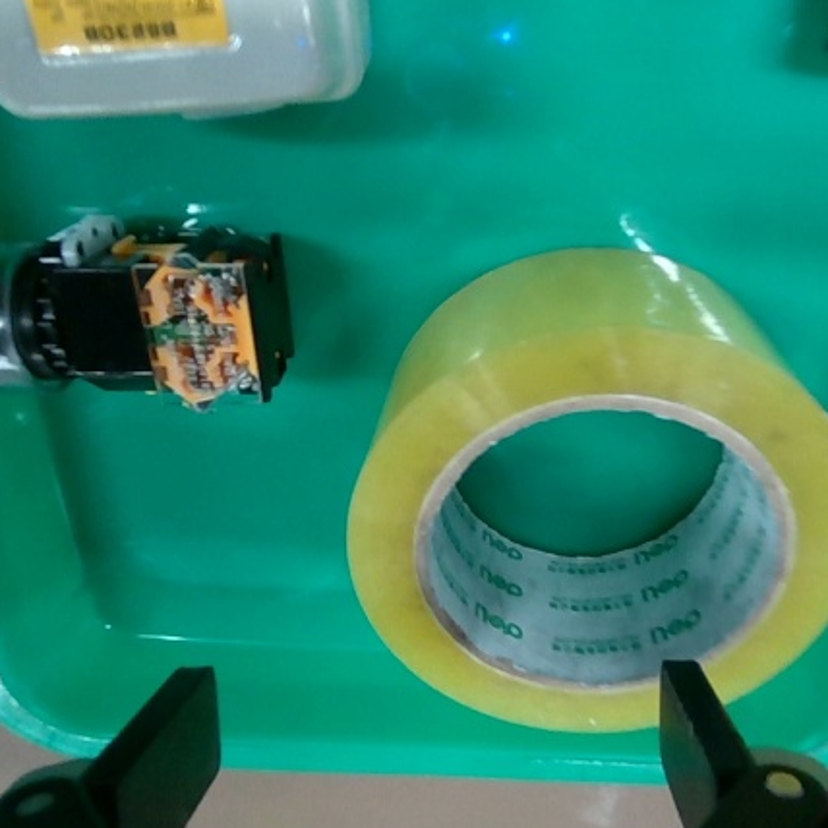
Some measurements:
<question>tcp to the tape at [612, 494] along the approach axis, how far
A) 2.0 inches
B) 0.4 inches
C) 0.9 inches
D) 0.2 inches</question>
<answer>A</answer>
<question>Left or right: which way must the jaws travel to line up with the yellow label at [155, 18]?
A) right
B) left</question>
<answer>B</answer>
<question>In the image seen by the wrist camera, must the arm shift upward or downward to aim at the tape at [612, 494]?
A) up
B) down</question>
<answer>A</answer>
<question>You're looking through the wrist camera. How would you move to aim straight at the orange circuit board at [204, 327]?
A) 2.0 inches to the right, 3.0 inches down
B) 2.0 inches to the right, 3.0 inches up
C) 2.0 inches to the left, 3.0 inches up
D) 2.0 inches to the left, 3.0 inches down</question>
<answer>C</answer>
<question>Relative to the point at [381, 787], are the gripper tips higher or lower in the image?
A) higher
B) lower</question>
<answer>A</answer>
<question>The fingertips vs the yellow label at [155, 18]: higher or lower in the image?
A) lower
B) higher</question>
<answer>A</answer>
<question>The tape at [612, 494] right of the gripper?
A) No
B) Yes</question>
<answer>B</answer>
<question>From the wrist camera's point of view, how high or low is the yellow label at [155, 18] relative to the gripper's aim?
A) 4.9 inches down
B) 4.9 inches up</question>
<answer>B</answer>
